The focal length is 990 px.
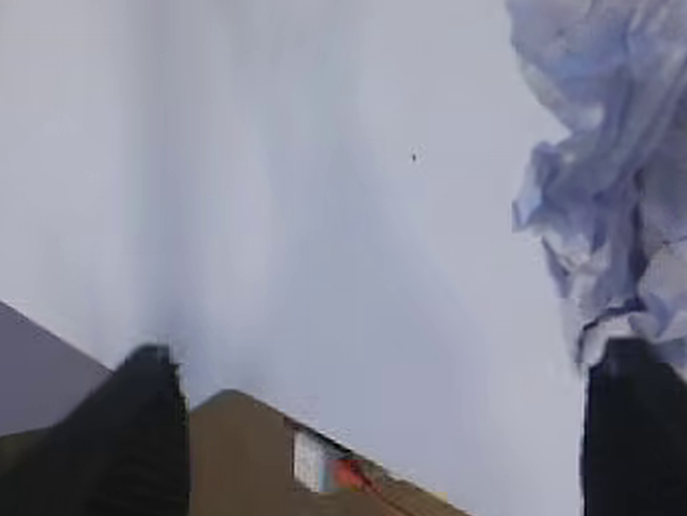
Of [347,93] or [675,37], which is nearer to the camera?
[675,37]

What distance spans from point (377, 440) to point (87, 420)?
0.827 ft

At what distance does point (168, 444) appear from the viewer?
110 millimetres

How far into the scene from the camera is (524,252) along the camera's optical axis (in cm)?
27.9

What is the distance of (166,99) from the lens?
463 mm

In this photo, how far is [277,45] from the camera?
378mm

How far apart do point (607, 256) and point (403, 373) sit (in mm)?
145

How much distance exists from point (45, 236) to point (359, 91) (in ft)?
1.111

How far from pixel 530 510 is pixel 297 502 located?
1.539 metres

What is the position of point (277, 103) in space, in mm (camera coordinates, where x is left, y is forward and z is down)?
(26, 381, -60)

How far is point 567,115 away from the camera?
0.163 meters

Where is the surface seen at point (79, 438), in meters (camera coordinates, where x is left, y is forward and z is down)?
(0.024, 0.095, 0.016)

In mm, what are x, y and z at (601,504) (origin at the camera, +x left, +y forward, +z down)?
(-29, 112, 27)

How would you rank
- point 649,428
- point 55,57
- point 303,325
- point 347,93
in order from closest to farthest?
point 649,428, point 347,93, point 303,325, point 55,57

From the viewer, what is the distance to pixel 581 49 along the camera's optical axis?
0.522ft

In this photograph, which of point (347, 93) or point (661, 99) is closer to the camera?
point (661, 99)

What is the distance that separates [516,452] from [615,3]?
165 millimetres

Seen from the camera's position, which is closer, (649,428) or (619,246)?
(649,428)

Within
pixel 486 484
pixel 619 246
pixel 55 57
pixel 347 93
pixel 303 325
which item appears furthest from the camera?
pixel 55 57

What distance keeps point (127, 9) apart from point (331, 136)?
189 millimetres

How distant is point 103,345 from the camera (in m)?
0.544

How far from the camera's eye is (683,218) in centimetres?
19.4

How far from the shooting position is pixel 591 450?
117mm
